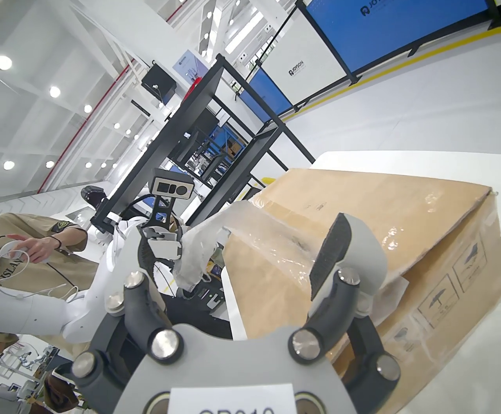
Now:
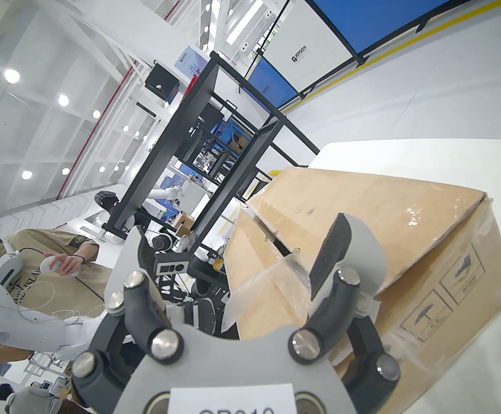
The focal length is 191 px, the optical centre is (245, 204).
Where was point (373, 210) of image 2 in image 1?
[385, 204]
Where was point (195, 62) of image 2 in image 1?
[193, 66]
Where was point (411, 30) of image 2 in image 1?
[404, 54]
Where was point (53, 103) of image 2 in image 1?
[44, 94]
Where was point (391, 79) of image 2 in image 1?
[382, 98]
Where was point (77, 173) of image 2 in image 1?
[62, 167]
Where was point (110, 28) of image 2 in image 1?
[111, 24]
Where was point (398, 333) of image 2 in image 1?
[415, 316]
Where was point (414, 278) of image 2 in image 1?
[430, 262]
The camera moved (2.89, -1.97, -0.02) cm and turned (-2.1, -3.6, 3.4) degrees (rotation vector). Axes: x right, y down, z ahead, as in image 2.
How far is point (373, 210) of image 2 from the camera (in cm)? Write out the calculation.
Same point in image 1: (385, 204)
Lens distortion: too large to triangulate
Estimated depth ≈ 16.5 cm
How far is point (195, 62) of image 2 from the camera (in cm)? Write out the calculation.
Same point in image 1: (193, 66)
Lens distortion: too large to triangulate
Estimated depth ≈ 331.9 cm
